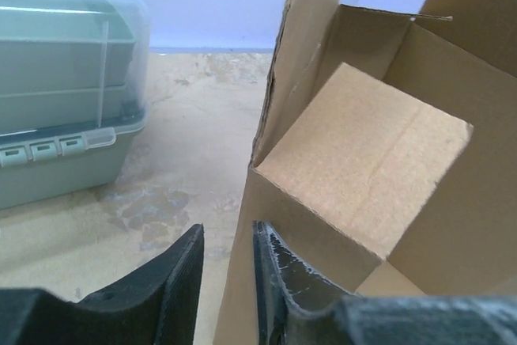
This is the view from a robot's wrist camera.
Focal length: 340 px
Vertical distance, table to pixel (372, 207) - 26 cm
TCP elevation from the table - 22 cm
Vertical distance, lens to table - 34 cm
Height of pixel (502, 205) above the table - 21 cm
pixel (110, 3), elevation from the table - 21 cm
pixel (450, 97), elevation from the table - 25 cm
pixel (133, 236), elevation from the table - 0 cm
